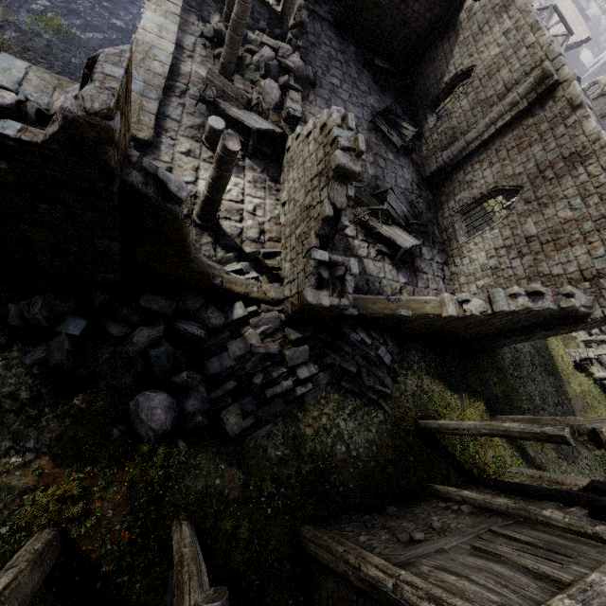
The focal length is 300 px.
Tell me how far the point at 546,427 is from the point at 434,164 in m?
14.3

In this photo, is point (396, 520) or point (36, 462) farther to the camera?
point (396, 520)

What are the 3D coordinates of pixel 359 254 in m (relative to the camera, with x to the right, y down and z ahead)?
(2.41, -2.08, 12.95)

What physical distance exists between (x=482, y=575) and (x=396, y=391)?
6283 millimetres

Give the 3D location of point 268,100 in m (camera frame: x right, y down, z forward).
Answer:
(-1.52, -8.89, 13.32)

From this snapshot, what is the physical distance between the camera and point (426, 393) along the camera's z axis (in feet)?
39.0

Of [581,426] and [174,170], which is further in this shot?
[174,170]

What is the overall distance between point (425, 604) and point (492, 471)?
30.5 feet

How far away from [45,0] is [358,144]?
12318 millimetres

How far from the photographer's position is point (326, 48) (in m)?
17.7

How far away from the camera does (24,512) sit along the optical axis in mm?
5480

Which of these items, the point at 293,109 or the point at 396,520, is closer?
the point at 396,520

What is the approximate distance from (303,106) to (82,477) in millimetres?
16309

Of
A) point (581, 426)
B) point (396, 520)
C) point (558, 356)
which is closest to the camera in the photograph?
point (581, 426)

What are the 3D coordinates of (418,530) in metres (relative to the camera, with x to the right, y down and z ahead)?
(2.81, 5.52, 7.34)

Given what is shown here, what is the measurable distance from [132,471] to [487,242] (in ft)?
51.8

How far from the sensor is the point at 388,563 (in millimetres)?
5504

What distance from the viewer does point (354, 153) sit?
27.0 feet

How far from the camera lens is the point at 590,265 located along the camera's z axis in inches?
422

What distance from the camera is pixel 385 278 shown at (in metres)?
13.2

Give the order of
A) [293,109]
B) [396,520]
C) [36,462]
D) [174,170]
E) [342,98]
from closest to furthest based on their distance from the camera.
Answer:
[36,462], [396,520], [174,170], [293,109], [342,98]

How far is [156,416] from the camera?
6754 millimetres

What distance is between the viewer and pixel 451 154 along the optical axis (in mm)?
16219
